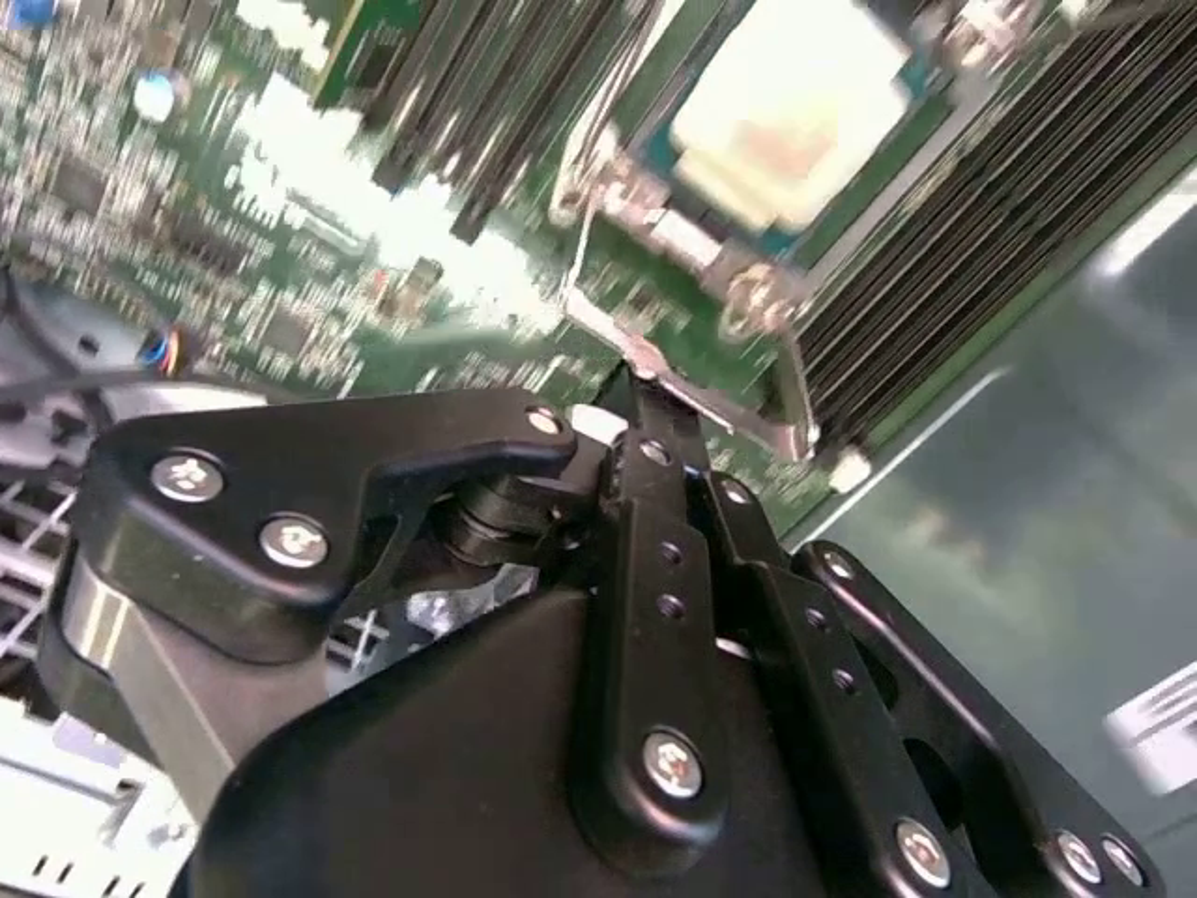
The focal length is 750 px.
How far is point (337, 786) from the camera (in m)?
0.054
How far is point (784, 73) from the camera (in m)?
0.163
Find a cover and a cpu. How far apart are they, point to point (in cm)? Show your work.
Cover: at (696, 236), depth ≈ 18.5 cm
Cpu: at (795, 96), depth ≈ 16.5 cm
Gap across the image ≈ 3.3 cm
Depth gap = 18.5 − 16.5 = 2.0 cm
Total distance = √(gap across the image² + depth gap²) = √(3.3² + 2.0²) = 3.9 cm
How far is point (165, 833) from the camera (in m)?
0.192
